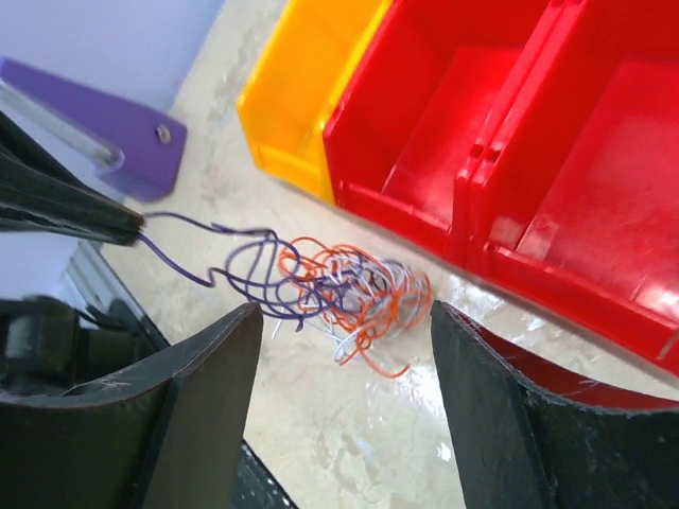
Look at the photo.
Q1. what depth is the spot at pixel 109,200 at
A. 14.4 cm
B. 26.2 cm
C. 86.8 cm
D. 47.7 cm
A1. A. 14.4 cm

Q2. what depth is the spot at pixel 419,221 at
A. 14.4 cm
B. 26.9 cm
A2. B. 26.9 cm

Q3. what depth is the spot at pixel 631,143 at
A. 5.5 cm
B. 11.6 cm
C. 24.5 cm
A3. C. 24.5 cm

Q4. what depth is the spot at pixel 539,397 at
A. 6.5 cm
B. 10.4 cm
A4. A. 6.5 cm

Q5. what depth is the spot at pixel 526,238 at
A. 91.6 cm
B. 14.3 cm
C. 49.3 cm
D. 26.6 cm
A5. D. 26.6 cm

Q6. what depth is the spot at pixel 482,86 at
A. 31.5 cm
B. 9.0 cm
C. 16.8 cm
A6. A. 31.5 cm

